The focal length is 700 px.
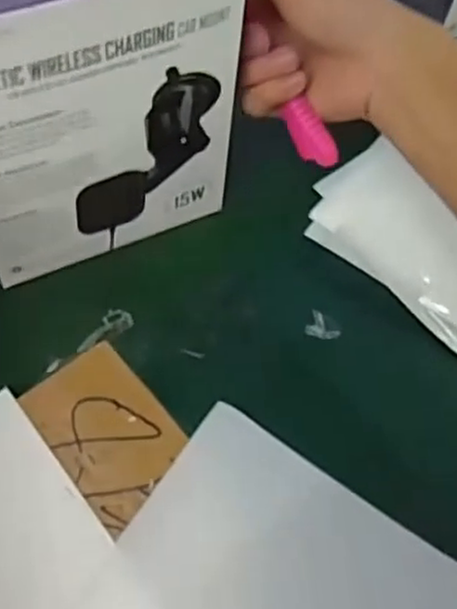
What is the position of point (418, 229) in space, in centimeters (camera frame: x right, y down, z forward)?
(12.1, -4.8, 45.4)

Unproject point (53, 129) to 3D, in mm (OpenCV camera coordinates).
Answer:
(-84, -84, 329)

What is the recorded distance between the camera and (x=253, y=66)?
0.374 meters

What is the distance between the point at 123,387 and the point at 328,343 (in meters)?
0.121

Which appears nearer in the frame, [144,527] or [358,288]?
[144,527]

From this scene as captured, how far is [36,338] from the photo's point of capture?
0.421 metres

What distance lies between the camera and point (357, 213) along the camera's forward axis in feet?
1.502

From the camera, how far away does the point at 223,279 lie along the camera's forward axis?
0.437m

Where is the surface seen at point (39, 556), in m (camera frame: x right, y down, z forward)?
(-0.091, 0.121, 0.341)

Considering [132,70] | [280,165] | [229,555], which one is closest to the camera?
[132,70]

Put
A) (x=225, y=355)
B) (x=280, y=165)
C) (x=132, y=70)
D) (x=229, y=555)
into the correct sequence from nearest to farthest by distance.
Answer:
1. (x=132, y=70)
2. (x=229, y=555)
3. (x=225, y=355)
4. (x=280, y=165)

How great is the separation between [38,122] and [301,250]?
19.3cm

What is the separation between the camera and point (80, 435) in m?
0.373

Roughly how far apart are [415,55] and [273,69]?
7.4cm

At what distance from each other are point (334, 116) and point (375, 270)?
4.23 inches

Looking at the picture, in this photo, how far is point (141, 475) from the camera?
368mm

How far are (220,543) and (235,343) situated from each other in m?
0.107

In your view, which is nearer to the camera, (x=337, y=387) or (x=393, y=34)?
(x=393, y=34)

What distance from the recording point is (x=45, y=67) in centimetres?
29.4

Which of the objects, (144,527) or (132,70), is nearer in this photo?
(132,70)

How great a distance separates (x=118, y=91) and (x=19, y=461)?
0.637ft

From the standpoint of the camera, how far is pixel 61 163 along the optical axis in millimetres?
350

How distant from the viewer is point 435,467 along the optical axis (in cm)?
38.8
